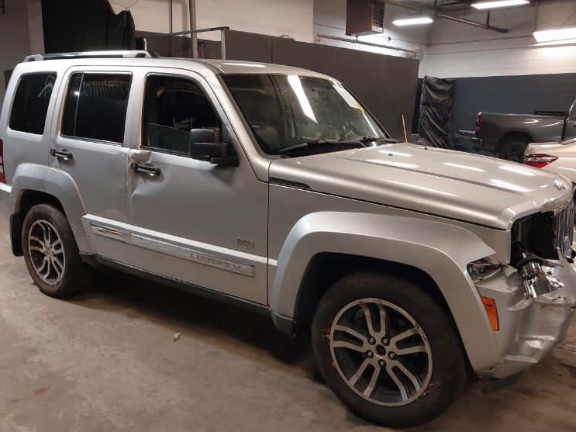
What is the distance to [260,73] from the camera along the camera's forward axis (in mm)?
3470

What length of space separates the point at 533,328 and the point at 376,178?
1.06 metres

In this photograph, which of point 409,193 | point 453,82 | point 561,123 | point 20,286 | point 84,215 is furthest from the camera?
point 453,82

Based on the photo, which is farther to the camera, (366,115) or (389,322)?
(366,115)

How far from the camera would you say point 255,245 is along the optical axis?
9.76ft

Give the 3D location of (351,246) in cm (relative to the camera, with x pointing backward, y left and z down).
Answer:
(-250, -32, 15)

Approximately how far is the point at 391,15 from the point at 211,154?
1678 cm

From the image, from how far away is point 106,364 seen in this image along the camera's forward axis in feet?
10.9

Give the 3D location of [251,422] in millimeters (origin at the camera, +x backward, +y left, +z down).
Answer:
(-2717, 202, 1143)

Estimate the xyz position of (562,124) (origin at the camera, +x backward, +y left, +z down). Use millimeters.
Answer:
(-10549, -5933, -1977)

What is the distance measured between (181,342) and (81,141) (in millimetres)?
1714

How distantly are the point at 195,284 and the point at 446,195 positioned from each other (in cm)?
178

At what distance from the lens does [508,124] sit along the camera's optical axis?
1124 cm

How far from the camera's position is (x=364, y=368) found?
267cm

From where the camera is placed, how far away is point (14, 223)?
4453 millimetres

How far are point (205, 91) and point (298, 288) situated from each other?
1407 millimetres

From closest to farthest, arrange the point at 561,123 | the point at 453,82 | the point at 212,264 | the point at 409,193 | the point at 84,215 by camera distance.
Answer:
1. the point at 409,193
2. the point at 212,264
3. the point at 84,215
4. the point at 561,123
5. the point at 453,82

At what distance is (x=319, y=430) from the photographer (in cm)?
265

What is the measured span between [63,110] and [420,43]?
18.1m

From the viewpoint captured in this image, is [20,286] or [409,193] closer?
[409,193]

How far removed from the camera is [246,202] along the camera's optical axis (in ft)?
9.67

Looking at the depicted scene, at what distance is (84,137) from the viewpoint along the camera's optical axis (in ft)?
12.5
